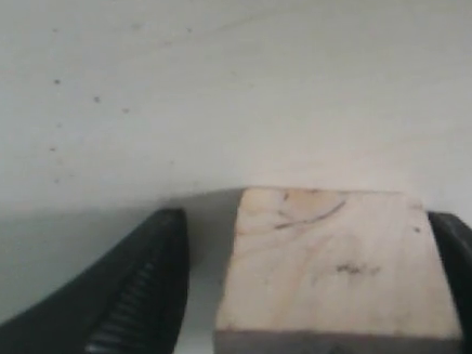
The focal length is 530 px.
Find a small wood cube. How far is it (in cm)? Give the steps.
Position in the image: (337, 305)
Edge pixels: (225, 290), (449, 290)
Apparent size = 449 - 225 = 224 px
Actual size ≈ 3.7 cm
Depth = focal length × actual size / apparent size = 530 × 3.7 / 224 = 8.8 cm
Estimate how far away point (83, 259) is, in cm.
12.4
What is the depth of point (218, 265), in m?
0.125
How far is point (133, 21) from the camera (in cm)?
10.2
